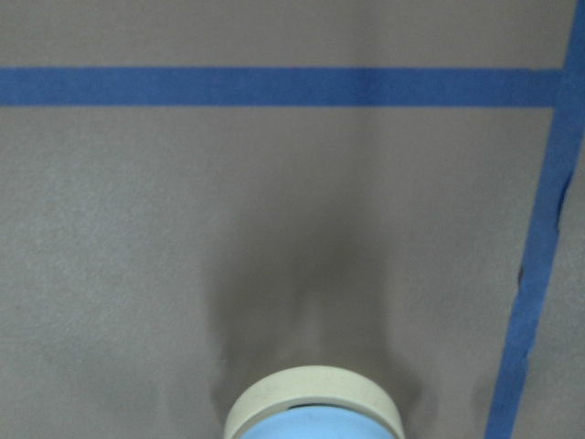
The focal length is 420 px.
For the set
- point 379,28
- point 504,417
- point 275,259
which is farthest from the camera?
point 504,417

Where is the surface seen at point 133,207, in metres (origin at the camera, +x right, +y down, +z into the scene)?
(-0.050, -0.004, 0.134)

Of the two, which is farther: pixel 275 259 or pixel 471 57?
pixel 275 259

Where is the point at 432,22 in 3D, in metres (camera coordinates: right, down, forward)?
(0.038, -0.054, 0.116)

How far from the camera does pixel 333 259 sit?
141mm

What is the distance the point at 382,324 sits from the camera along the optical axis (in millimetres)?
150

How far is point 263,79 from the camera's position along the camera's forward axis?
0.397 feet

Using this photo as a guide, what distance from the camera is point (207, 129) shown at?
4.95 inches

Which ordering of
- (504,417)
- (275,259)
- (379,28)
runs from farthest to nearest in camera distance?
(504,417)
(275,259)
(379,28)

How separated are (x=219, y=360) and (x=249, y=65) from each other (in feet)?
0.34

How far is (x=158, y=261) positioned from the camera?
0.14 m

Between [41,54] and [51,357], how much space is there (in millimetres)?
104

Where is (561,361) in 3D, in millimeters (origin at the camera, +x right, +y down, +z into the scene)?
(100, 52, 156)

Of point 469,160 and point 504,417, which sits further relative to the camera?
point 504,417

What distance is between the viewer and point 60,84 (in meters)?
0.12

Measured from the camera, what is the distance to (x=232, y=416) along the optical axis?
14.3 centimetres

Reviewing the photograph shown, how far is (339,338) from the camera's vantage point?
0.499 feet

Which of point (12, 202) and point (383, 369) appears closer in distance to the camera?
point (12, 202)

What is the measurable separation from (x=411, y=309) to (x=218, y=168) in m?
0.08

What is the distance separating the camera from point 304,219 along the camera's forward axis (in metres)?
0.14

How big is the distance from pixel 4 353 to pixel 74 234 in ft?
0.19

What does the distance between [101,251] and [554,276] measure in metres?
0.15
